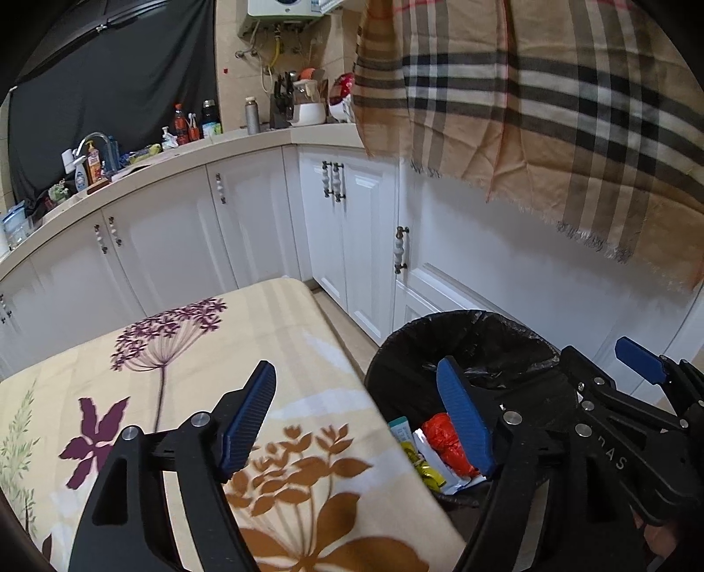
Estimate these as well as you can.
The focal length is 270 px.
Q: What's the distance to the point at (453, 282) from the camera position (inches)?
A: 20.2
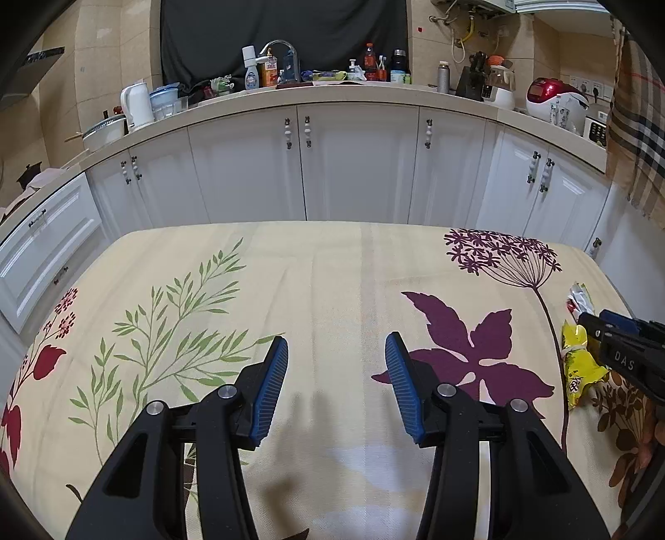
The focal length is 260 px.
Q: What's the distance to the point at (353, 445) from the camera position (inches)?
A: 4.6
